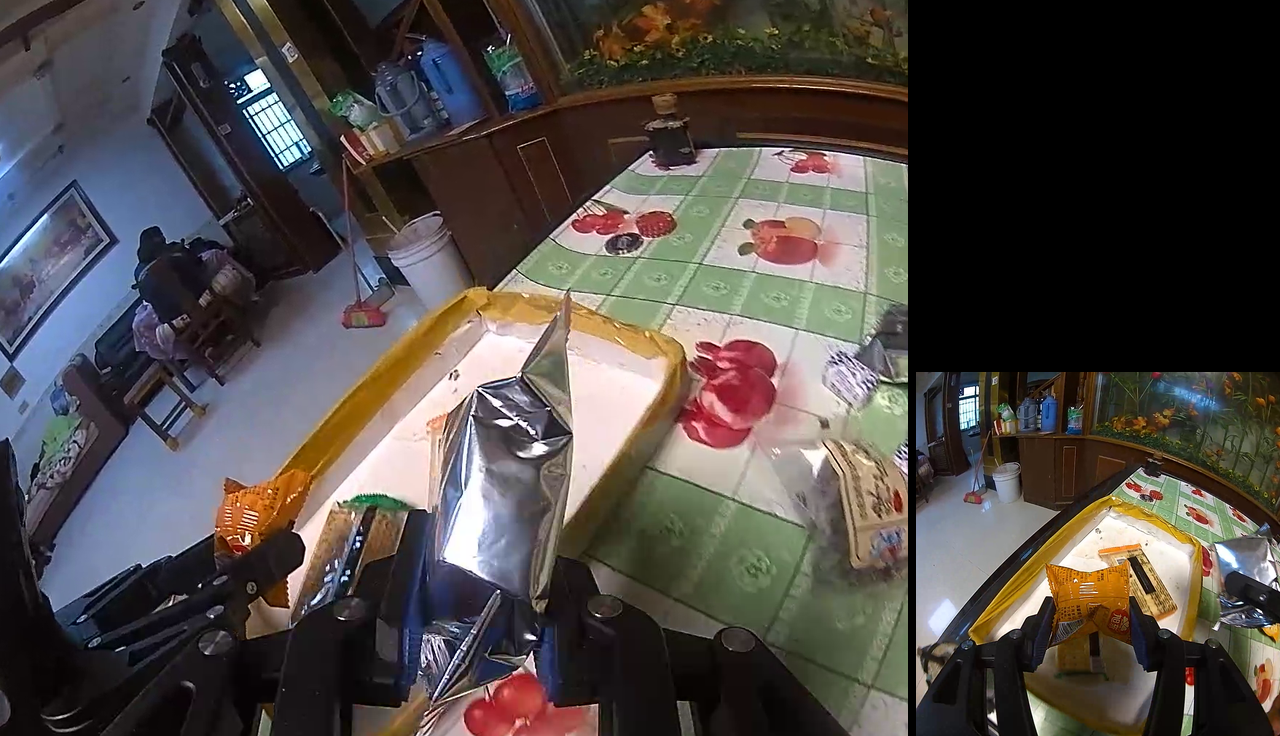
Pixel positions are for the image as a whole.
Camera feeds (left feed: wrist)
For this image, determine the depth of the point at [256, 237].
Roughly 12.5 feet.

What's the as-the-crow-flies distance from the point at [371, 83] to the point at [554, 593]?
Roughly 7.4 feet.

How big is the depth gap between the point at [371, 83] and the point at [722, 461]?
Roughly 5.3 feet.

